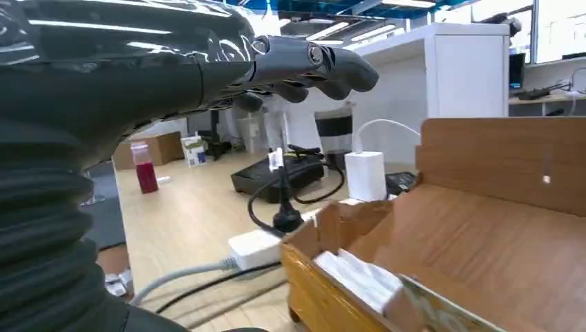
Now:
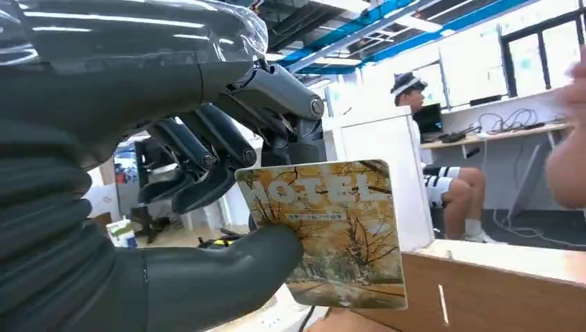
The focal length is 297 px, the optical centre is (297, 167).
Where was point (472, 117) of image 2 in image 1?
[562, 73]
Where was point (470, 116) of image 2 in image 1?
[560, 72]
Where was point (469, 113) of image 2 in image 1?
[559, 67]
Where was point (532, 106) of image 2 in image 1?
out of view
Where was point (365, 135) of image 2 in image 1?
[457, 47]
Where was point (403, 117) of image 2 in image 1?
[499, 36]
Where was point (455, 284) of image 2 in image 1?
[570, 137]
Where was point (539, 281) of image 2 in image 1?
out of view
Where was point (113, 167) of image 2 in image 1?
hidden
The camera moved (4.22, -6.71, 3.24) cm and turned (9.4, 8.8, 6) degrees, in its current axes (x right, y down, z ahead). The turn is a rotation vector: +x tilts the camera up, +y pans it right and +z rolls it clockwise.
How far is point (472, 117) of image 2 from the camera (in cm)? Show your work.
Same point in image 1: (562, 73)
Lens distortion: small
With the camera's turn undone = (562, 73) rotated by (-9.4, -8.8, -6) degrees = (474, 111)
Disparity in y = 111 - 117 = -6 px, too small to triangulate
Depth by eye ≈ 222.2 cm
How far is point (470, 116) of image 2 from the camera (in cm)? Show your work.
Same point in image 1: (560, 72)
Lens distortion: small
With the camera's turn undone = (560, 72) rotated by (-9.4, -8.8, -6) degrees = (473, 110)
Disparity in y = 110 - 116 = -6 px, too small to triangulate
Depth by eye ≈ 222.8 cm
